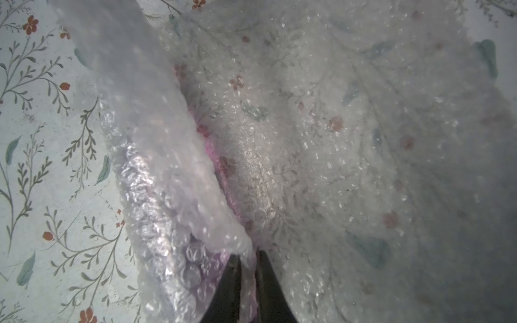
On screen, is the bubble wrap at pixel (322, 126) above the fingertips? Yes.
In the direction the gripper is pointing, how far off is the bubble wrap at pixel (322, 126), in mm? 79 millimetres more.
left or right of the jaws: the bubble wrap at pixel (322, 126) Right, judging by the image.
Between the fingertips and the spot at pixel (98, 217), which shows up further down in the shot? The fingertips are further down in the shot.
